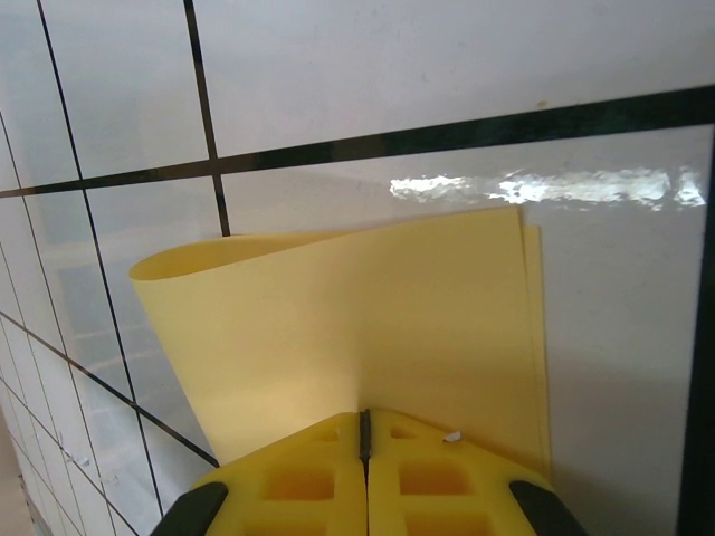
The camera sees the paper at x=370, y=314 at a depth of 3 in.
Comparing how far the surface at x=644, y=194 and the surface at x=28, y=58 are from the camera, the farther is the surface at x=28, y=58.
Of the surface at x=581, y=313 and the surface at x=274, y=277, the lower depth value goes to the surface at x=581, y=313.
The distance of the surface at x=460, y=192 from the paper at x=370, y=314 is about 1 in.
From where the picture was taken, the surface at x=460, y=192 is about 3 in away.
